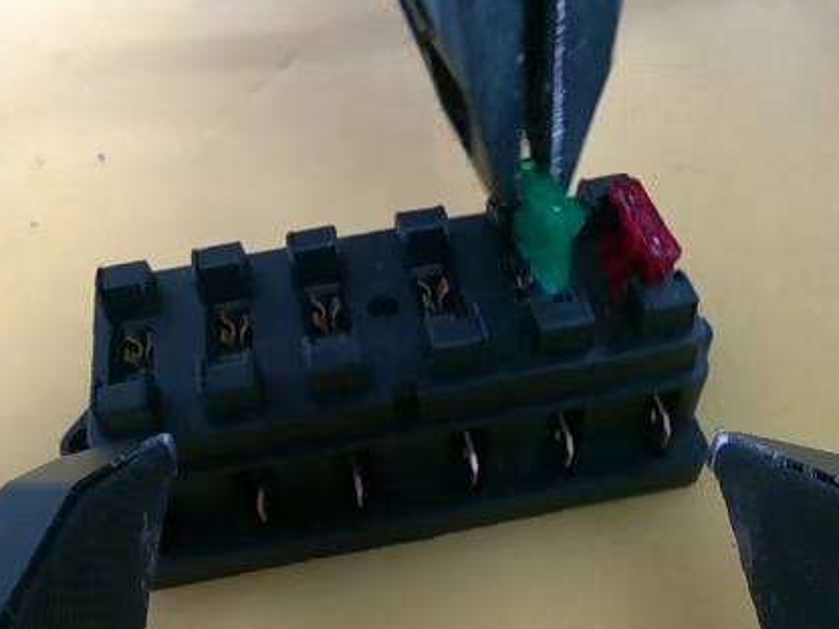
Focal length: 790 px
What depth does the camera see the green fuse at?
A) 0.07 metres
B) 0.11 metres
B
